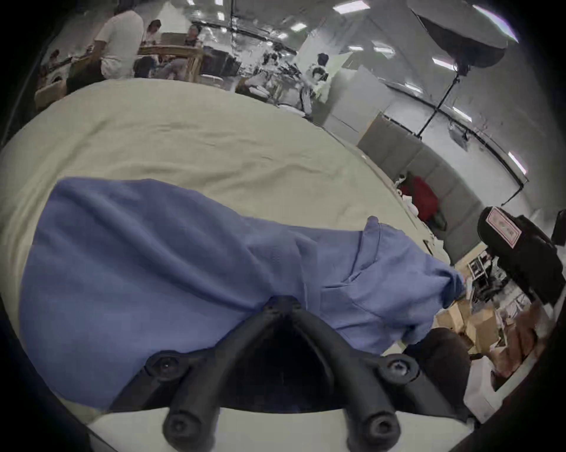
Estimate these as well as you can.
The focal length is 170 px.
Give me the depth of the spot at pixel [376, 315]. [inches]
5.2 inches.
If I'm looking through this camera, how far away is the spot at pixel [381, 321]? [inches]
5.2 inches.
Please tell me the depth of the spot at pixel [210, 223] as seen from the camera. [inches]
4.6 inches.
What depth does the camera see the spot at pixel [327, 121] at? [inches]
106.5 inches.
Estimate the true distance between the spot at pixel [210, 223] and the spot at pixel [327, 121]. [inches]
133.0 inches.
